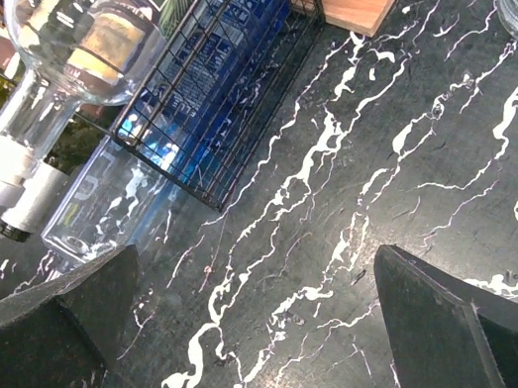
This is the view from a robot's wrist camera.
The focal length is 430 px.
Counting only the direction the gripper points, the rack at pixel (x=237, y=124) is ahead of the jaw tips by 22 centimetres.
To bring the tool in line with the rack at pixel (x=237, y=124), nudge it left.
